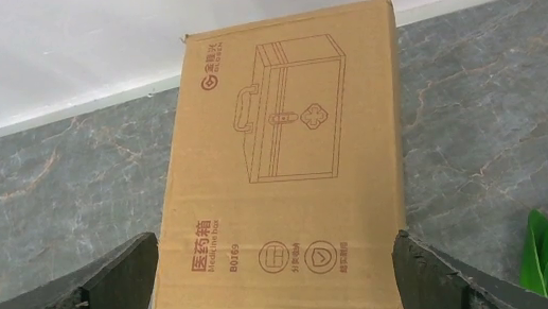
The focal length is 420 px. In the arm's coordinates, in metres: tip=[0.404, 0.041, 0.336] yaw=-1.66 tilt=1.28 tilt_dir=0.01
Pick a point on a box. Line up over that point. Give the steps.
Box: pixel (283, 220)
Going straight down, the gripper lands at: (340, 293)
Error right in the image: about -0.037 m
Error up in the image: about 0.053 m
Image right, in the arm's axes = (cos(yaw), sin(yaw)) = (cos(-1.66), sin(-1.66)) = (-0.089, -0.996)
Image up, in the arm's axes = (-sin(yaw), cos(yaw)) = (0.996, -0.089)
Move = error right * image right + error up * image up = -0.037 * (-0.089, -0.996) + 0.053 * (0.996, -0.089) = (0.056, 0.032) m
Target = tip + move = (0.404, 0.041) + (0.056, 0.032) = (0.460, 0.073) m
Distance to move = sqrt(0.056^2 + 0.032^2) = 0.064 m
Lined up before the move (within 0.02 m)? 0.064 >= 0.02, so no
